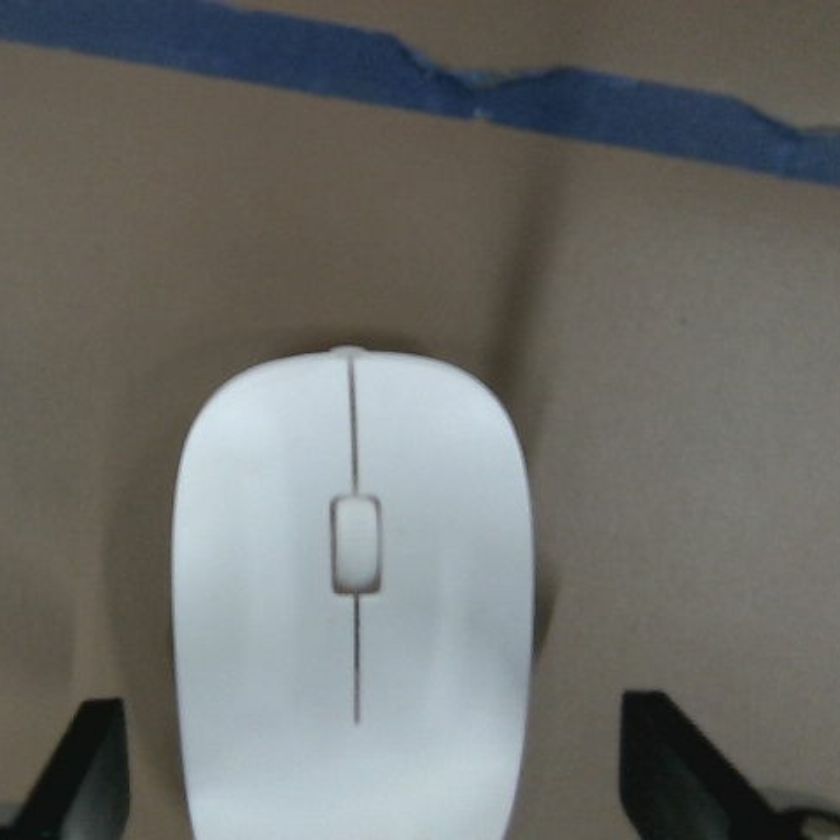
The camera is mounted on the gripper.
The off-center distance of the mouse from the gripper centerline is 0.005 meters to the left.
